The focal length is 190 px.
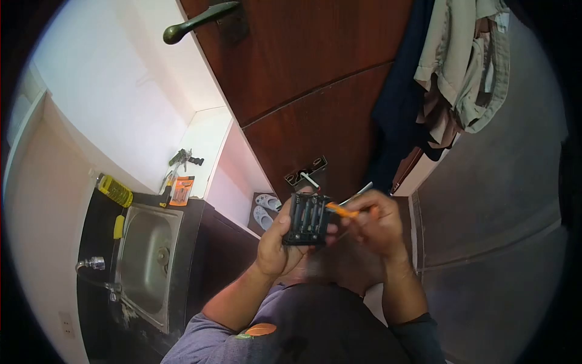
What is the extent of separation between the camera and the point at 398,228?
21.9cm

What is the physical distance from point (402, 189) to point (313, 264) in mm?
864

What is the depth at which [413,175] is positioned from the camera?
1159 millimetres

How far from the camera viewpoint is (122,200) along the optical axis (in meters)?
0.545

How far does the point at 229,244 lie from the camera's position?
0.723m

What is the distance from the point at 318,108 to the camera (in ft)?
0.711

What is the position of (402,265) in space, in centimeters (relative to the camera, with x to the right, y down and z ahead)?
(18.2, 13.0, 24.0)

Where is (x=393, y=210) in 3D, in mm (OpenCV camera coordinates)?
(143, 36, 228)

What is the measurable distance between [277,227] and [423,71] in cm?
32.1

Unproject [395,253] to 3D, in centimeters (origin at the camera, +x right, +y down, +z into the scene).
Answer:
(15.6, 10.1, 22.7)

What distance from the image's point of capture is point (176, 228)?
1.676ft

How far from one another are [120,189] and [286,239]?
2.387ft

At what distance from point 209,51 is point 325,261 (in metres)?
1.232

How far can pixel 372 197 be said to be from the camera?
0.747ft

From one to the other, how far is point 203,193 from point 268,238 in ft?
1.277

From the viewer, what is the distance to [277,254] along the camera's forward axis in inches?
9.67

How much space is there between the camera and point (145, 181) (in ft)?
1.864
